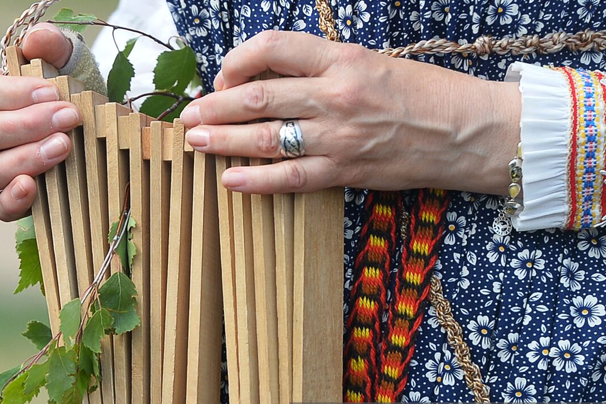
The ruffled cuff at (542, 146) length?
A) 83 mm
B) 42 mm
A) 83 mm
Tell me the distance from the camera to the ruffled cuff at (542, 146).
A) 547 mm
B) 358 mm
A) 547 mm
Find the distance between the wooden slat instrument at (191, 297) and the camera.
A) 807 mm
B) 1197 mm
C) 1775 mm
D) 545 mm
D) 545 mm
